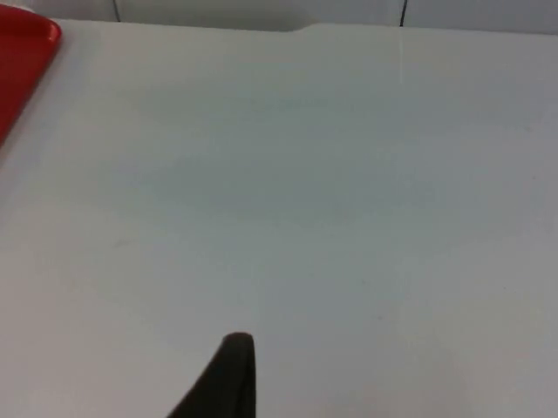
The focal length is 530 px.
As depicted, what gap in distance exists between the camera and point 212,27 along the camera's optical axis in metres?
0.768

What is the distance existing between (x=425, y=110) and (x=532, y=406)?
13.64 inches

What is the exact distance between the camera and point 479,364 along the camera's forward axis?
0.418 m

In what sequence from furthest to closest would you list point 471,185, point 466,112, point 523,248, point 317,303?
point 466,112
point 471,185
point 523,248
point 317,303

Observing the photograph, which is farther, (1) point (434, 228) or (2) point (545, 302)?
(1) point (434, 228)

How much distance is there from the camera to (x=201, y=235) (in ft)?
1.636

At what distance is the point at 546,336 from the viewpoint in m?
0.433

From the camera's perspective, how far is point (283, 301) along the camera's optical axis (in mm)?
453

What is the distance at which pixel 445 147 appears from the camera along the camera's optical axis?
576 millimetres

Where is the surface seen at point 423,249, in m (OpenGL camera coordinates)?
(0.133, -0.023, -0.489)

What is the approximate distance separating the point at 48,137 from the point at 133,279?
0.734 ft

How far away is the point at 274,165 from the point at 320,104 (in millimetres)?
115

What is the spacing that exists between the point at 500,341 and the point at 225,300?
0.227 metres

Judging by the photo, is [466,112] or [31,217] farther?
[466,112]

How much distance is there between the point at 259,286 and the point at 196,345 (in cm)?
7.4

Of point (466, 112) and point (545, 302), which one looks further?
point (466, 112)

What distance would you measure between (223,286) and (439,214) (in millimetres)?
220

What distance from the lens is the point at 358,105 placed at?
621 mm

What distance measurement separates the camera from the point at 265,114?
61.2cm

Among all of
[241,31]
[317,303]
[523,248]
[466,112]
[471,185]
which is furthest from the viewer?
[241,31]

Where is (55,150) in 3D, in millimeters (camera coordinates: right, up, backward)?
(-237, 79, -572)

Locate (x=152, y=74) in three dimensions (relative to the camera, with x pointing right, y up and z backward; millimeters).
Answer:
(-155, 185, -659)

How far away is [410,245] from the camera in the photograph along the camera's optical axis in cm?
49.2
